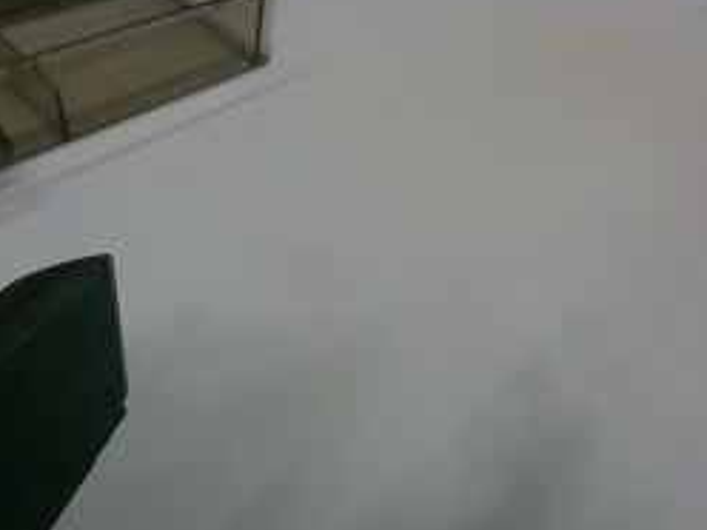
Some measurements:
Is it more than 20 inches from the camera to the surface at (x=668, y=180)?
No
Is it more than 10 inches from the camera to the surface at (x=565, y=286)?
No
Is it more than 9 inches from the camera to the surface at (x=286, y=482)?
No
Is it more than 7 inches from the camera to the surface at (x=654, y=75)?
Yes
Is it more than 10 inches from the camera to the surface at (x=694, y=448)?
No
